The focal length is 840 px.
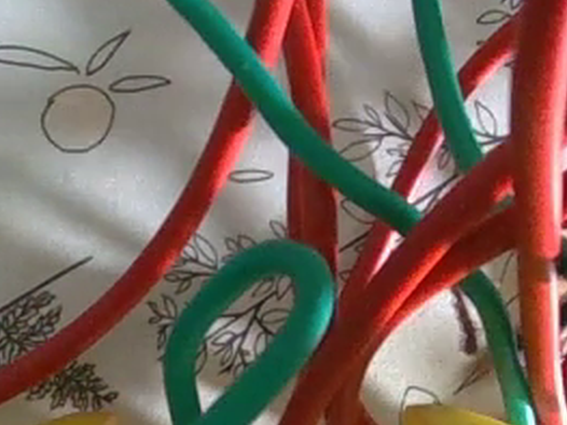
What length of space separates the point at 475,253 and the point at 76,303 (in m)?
0.045

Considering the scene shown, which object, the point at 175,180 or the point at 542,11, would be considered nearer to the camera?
the point at 542,11

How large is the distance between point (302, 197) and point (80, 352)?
0.031 meters

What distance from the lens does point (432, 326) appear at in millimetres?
108

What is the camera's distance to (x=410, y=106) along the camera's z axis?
0.109m

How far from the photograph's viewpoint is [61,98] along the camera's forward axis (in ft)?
0.314

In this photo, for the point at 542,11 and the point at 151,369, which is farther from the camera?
the point at 151,369

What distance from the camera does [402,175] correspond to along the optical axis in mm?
107

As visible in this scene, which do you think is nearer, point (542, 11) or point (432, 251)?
point (542, 11)

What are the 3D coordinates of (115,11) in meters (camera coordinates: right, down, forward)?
(-0.020, -0.024, 0.098)

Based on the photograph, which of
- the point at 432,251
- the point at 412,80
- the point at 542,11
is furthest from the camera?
the point at 412,80

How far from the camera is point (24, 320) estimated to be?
9.4cm

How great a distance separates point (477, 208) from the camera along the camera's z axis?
0.076 meters

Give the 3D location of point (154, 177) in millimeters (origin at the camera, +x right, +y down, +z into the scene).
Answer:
(-15, -4, 99)

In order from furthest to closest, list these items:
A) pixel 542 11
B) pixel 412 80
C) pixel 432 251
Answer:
pixel 412 80 > pixel 432 251 > pixel 542 11

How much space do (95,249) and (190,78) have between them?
2.3 centimetres

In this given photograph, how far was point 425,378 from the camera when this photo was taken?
10.8 cm

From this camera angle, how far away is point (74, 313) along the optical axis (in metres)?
0.096

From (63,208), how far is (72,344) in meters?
0.015

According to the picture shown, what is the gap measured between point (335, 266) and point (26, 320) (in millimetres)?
36

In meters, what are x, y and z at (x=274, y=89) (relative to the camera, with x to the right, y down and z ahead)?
(-0.001, -0.013, 0.091)

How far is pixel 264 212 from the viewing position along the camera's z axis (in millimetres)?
102
